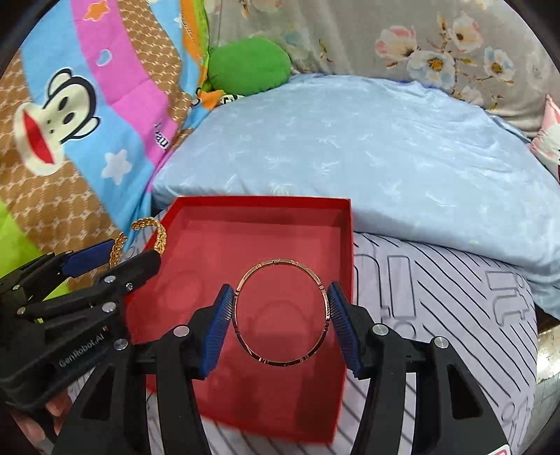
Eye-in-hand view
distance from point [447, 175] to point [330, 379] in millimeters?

342

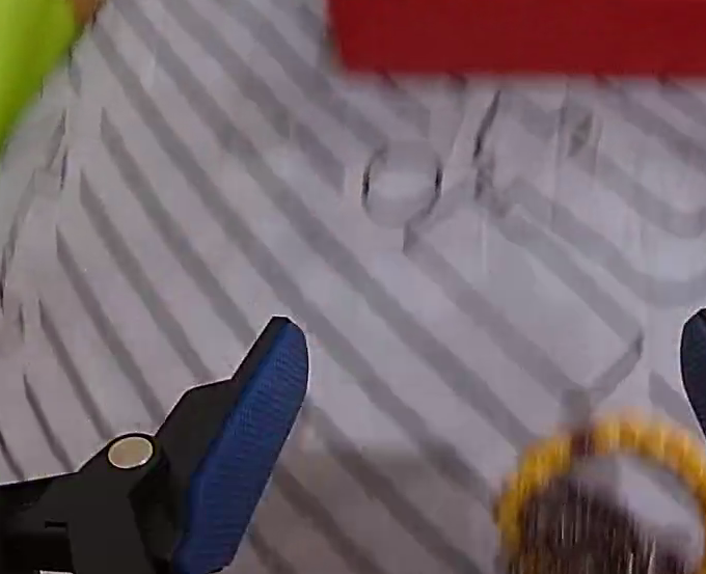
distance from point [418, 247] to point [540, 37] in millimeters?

81

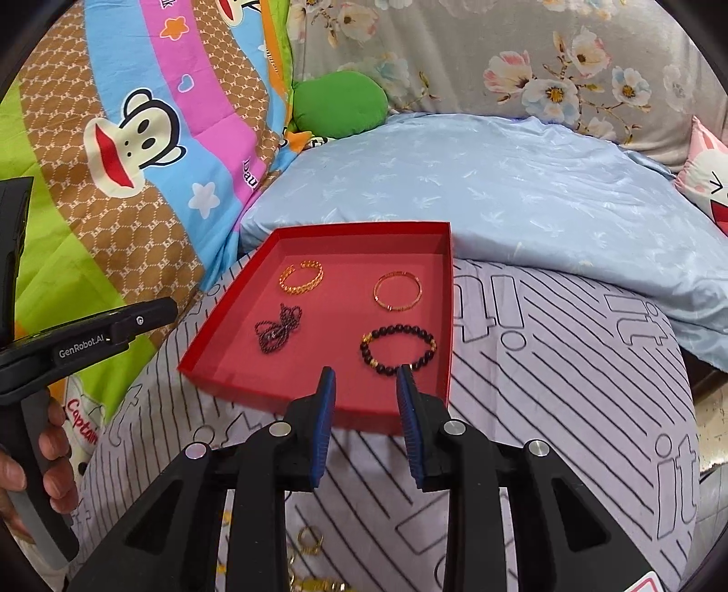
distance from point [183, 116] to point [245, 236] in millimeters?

276

